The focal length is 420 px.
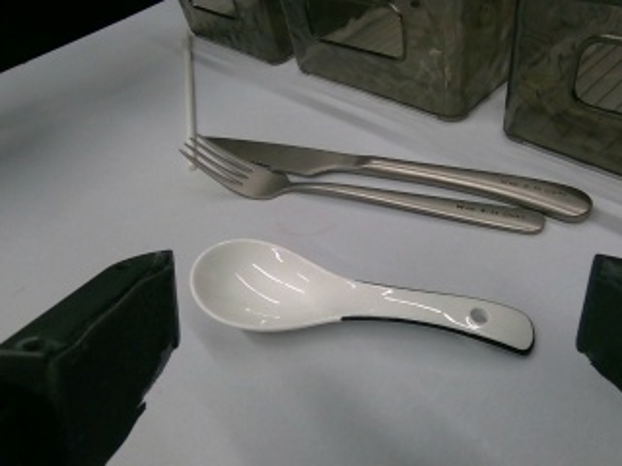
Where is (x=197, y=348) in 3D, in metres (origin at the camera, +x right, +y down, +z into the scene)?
(-0.048, 0.049, 0.180)

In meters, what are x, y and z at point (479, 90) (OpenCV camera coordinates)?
(0.097, -0.083, 0.238)

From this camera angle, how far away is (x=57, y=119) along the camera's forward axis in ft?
1.246

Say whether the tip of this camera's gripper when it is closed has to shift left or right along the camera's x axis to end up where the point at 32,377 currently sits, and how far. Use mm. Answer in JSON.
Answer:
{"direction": "left", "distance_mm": 50}

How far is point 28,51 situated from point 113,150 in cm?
34.4

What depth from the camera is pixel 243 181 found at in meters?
0.247

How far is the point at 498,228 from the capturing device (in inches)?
7.17

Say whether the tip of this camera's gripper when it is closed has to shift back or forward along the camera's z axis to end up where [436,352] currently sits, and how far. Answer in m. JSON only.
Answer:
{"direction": "forward", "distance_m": 0.040}

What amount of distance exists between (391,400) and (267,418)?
0.045 meters

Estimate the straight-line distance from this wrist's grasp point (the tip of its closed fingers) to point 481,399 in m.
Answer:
0.069

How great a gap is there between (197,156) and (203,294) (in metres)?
0.133

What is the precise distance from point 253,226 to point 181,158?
96mm

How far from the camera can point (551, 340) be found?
14.4 centimetres

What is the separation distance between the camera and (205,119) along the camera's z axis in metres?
0.313

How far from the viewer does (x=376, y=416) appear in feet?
0.468

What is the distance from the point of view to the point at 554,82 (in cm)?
18.2

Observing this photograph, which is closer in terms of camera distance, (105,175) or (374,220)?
(374,220)

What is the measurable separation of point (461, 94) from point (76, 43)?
0.484 metres

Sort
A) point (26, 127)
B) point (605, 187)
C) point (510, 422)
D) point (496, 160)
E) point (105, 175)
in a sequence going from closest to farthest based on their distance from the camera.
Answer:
point (510, 422) → point (605, 187) → point (496, 160) → point (105, 175) → point (26, 127)

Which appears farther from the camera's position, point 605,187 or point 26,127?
point 26,127

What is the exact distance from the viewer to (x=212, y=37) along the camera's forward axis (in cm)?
40.3

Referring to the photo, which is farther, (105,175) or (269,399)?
(105,175)

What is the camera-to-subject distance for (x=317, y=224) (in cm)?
21.2

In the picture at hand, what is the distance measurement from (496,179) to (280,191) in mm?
111

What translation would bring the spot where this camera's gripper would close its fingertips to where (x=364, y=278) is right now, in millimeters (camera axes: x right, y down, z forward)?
(9, 13, 72)

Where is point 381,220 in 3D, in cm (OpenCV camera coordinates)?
(3.5, -0.6, 20.3)

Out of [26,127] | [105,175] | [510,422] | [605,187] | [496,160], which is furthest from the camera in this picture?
[26,127]
